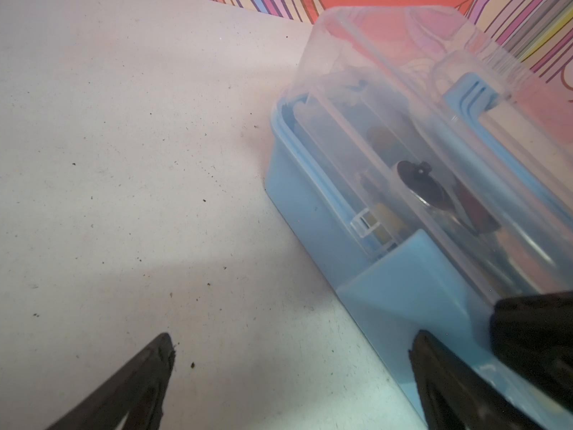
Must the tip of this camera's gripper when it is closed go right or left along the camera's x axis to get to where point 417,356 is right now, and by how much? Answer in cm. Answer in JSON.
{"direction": "right", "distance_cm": 4.9}

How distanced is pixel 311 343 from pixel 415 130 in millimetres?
136

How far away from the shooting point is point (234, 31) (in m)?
0.308

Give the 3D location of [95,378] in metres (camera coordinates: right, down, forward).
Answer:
(-0.099, 0.079, 0.127)

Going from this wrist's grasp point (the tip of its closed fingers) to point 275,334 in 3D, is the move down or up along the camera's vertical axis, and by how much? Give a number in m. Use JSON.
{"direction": "down", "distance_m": 0.024}

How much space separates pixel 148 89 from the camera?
0.738ft

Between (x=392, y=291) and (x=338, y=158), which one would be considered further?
(x=338, y=158)

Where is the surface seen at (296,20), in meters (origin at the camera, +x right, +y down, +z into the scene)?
(0.017, -0.306, 0.400)

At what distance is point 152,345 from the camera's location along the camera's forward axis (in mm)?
85

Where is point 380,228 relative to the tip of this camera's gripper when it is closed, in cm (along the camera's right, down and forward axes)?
(4.6, -4.4, 2.3)

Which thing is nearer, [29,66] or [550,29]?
[29,66]

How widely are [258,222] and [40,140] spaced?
166 mm

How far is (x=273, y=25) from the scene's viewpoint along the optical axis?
341 mm

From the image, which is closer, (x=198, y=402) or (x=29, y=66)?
(x=198, y=402)

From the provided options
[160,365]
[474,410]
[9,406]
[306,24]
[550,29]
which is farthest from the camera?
[550,29]

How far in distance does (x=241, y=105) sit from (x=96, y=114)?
0.124 m

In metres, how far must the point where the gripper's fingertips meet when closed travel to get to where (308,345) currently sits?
0.075

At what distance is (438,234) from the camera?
97 mm

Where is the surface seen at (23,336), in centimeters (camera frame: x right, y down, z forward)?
(-13.6, 5.8, 12.7)

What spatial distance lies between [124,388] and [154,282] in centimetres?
9.3

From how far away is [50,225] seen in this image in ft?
0.503

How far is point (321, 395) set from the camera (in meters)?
0.150

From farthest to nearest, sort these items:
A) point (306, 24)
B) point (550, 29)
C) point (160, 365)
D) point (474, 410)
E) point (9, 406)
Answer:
point (550, 29), point (306, 24), point (9, 406), point (160, 365), point (474, 410)

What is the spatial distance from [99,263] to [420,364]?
0.585ft

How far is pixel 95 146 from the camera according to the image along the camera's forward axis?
0.185m

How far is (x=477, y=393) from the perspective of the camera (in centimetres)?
6.5

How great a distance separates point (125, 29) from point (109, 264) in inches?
9.57
